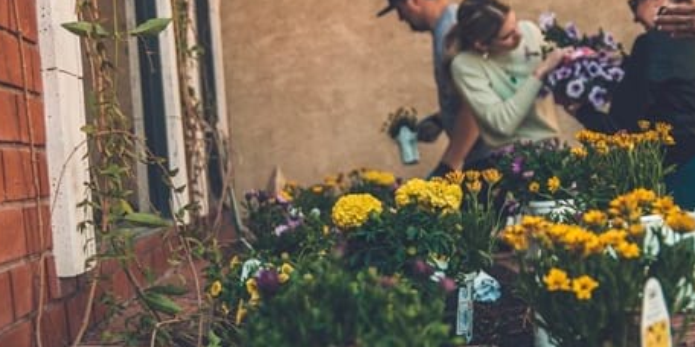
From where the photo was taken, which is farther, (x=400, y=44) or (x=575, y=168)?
(x=400, y=44)

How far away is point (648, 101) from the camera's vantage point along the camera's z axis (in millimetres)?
3777

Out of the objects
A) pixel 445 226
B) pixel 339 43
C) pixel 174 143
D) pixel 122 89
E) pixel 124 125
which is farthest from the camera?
pixel 339 43

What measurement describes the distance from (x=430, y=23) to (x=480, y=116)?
2.97 ft

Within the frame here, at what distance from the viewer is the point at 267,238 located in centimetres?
350

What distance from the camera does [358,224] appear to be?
2412mm

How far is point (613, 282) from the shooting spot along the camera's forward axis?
1.67 metres

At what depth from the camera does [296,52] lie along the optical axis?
255 inches

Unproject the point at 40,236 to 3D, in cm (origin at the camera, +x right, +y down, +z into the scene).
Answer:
(-80, 16, 239)

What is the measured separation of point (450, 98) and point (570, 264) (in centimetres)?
300

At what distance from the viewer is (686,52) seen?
12.3 ft

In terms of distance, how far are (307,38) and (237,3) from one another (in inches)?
21.7

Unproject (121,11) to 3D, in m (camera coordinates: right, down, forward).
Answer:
(-0.90, -0.65, 3.66)

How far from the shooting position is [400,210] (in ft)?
8.06

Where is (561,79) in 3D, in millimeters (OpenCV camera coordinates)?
(909, -398, 3875)

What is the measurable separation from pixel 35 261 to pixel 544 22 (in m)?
2.65

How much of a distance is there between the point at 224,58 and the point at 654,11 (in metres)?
3.35

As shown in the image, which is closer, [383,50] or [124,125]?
[124,125]

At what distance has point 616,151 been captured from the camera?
2.69 metres

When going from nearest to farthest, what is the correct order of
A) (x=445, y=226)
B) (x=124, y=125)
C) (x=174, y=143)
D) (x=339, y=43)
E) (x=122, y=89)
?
(x=445, y=226) < (x=124, y=125) < (x=122, y=89) < (x=174, y=143) < (x=339, y=43)

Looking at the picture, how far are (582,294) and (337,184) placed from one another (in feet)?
11.7

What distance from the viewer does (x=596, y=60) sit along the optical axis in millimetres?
3833

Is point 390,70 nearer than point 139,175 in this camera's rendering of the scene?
No
